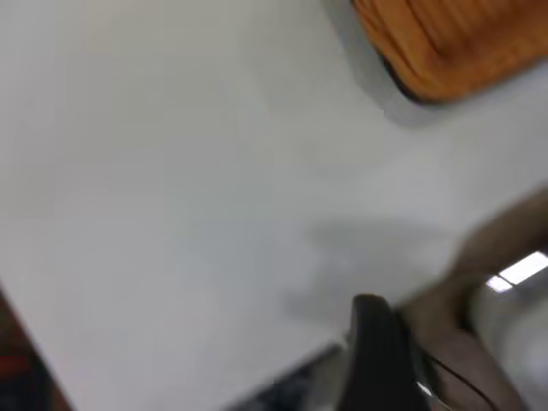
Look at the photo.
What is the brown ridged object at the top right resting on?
A white surface
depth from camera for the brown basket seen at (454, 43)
It's roughly 0.490 m from the lens.
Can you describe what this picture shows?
A blurry view of a pale tabletop with an orange-brown ridged object, like a basket or tray, at the top right, and dark and shiny parts, perhaps of a gripper, at the bottom right.
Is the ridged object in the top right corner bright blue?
No, the ridged object in the top right corner is orange-brown.
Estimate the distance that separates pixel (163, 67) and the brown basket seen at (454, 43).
0.296 m or so.
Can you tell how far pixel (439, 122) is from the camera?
0.512 m.
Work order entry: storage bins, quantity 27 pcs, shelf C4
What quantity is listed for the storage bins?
27 pcs
